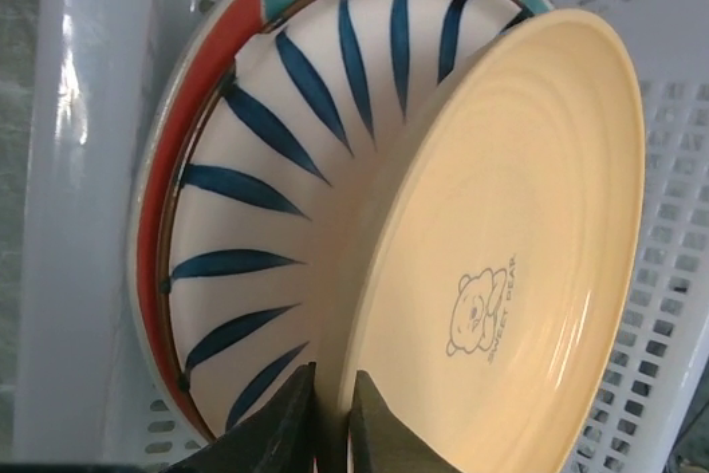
Question: How much left-right adjustment before the fingers are lined up with the tan plate at [485, 274]?
Options: right: 54 millimetres | left: 54 millimetres
Answer: right: 54 millimetres

